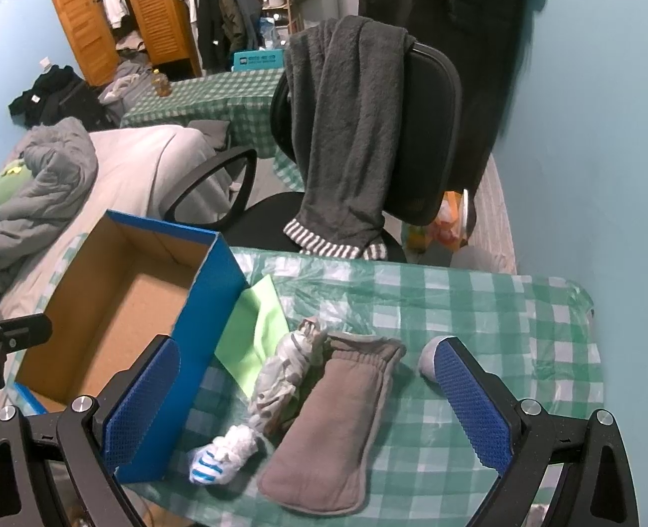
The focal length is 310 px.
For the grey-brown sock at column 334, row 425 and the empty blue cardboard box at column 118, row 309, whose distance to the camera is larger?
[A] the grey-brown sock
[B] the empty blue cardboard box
B
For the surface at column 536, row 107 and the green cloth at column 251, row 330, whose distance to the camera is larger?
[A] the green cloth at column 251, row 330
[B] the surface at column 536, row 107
B
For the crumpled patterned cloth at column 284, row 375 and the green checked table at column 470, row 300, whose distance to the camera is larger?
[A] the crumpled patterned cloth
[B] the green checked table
B
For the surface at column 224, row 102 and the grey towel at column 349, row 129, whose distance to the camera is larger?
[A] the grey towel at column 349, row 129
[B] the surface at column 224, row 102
B
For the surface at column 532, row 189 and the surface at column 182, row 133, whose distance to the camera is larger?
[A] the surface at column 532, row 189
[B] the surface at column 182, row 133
B
